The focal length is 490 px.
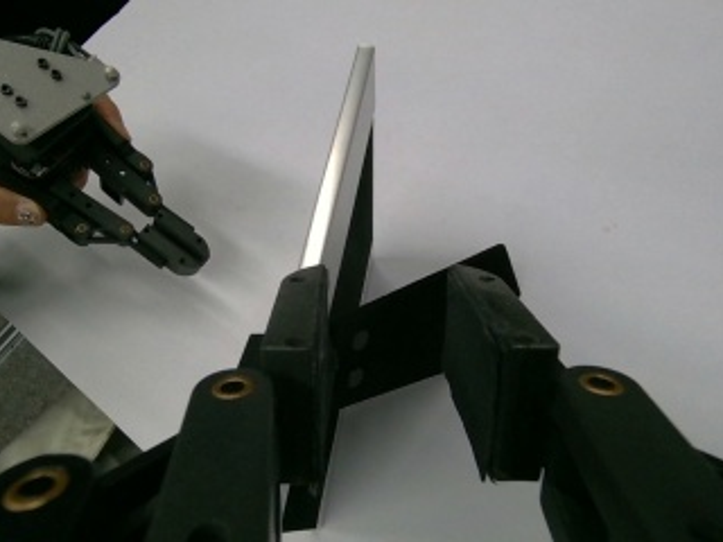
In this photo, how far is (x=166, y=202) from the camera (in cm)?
39.7

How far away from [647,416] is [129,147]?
299 mm

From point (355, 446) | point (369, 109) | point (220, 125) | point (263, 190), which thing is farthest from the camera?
point (220, 125)

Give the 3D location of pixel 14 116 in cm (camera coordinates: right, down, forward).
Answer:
(-15.3, -6.8, 21.0)

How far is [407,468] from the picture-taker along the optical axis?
26.0cm

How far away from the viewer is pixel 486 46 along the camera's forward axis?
388 mm

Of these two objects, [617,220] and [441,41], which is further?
[441,41]

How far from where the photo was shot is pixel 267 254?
34.7cm

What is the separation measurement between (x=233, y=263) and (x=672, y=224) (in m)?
0.278

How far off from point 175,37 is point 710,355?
0.534 m

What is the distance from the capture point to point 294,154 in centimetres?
38.6

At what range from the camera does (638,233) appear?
28.6 cm

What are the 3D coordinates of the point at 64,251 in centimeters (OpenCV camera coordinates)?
(-24.7, -1.6, 39.8)

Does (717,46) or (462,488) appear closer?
(462,488)

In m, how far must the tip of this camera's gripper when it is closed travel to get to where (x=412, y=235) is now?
0.215

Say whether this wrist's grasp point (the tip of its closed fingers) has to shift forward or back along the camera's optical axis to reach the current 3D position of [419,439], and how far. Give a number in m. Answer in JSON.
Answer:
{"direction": "forward", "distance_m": 0.152}

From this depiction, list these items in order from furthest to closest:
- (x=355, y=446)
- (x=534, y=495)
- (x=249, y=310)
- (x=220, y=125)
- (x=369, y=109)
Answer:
(x=220, y=125), (x=249, y=310), (x=355, y=446), (x=534, y=495), (x=369, y=109)

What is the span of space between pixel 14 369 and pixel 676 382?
1681 mm

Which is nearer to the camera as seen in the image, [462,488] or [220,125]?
[462,488]

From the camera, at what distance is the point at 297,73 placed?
1.416 feet

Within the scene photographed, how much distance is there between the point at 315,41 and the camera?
0.445 meters

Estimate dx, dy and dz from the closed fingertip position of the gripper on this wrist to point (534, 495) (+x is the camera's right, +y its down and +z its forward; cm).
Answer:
(7.8, 10.2, 12.6)

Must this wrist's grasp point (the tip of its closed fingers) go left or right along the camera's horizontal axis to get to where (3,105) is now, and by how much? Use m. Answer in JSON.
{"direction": "left", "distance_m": 0.162}

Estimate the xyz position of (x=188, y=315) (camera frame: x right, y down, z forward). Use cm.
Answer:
(-12.1, 3.1, 34.0)

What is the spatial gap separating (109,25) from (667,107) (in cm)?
56.7

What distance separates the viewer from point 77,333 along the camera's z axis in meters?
0.357

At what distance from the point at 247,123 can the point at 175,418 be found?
0.811ft
